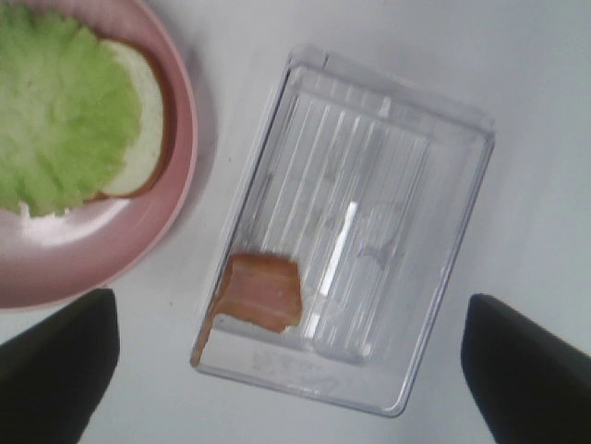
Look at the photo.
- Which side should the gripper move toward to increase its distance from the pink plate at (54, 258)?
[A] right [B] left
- A
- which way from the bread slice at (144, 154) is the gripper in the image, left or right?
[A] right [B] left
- A
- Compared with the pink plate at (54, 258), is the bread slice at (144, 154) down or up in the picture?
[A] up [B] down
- A
